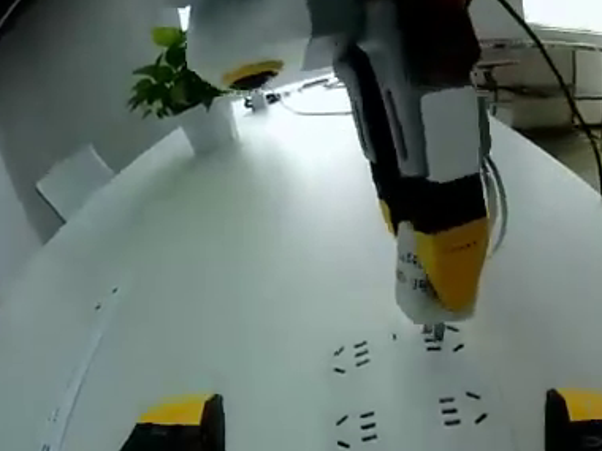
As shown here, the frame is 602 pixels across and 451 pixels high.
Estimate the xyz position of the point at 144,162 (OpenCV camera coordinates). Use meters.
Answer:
(-0.583, -0.231, 1.123)

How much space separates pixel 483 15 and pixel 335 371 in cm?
239.2

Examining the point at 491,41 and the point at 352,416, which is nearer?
the point at 352,416

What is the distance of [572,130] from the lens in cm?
192.1

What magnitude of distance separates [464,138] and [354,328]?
17.1cm

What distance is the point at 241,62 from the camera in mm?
102

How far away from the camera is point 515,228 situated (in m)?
0.254

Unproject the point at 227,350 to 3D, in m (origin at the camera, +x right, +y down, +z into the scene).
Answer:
(-0.063, 0.098, 0.252)

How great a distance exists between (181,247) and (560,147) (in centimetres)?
239.9

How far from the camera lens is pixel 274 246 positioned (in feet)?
1.168

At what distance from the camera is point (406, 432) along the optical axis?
134 mm

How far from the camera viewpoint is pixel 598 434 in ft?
0.157

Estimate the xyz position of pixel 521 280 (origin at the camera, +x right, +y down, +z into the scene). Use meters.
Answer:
(0.162, 0.041, 0.206)

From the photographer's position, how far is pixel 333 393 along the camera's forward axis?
0.175m

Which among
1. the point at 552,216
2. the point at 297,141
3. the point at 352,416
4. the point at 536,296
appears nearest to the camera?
the point at 352,416

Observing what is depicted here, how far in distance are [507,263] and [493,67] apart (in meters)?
2.165

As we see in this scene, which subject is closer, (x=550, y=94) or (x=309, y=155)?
(x=309, y=155)

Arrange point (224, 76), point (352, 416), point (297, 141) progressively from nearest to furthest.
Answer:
1. point (224, 76)
2. point (352, 416)
3. point (297, 141)

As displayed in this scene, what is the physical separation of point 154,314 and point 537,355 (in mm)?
346

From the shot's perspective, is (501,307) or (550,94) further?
(550,94)

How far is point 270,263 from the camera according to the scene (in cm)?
33.1

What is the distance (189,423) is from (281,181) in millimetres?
438

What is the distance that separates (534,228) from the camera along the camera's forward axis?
0.803 feet
